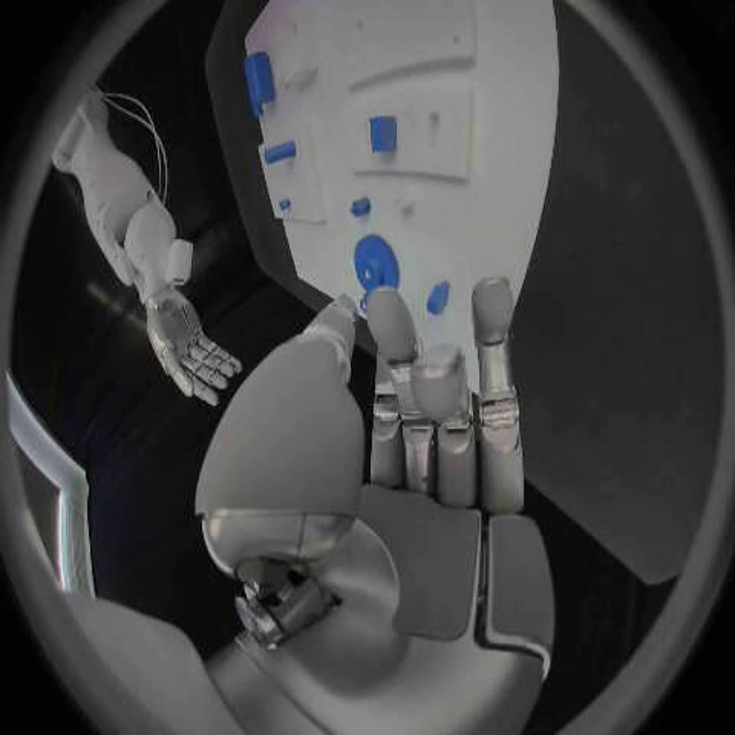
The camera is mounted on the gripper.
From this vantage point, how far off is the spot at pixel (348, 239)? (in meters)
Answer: ~0.230 meters.
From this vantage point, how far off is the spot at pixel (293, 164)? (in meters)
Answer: ~0.202 meters.
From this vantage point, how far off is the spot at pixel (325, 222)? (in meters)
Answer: ~0.242 meters.
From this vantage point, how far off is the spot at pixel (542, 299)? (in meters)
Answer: ~0.115 meters.
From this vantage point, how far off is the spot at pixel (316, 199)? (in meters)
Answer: ~0.217 meters.
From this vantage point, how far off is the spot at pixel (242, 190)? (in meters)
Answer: ~0.383 meters.
